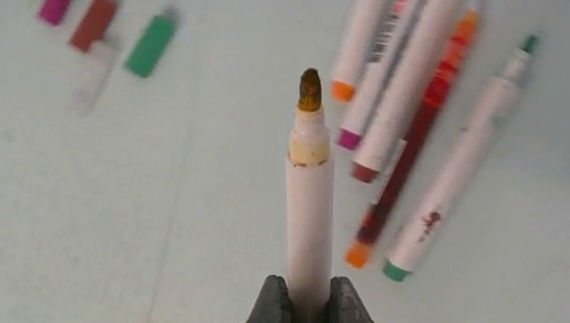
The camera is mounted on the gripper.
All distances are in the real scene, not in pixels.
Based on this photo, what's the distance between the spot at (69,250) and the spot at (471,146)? Around 22.0 centimeters.
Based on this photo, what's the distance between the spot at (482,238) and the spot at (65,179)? Around 22.2 centimeters.
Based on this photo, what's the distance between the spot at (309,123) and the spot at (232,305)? Around 18.6 centimeters.
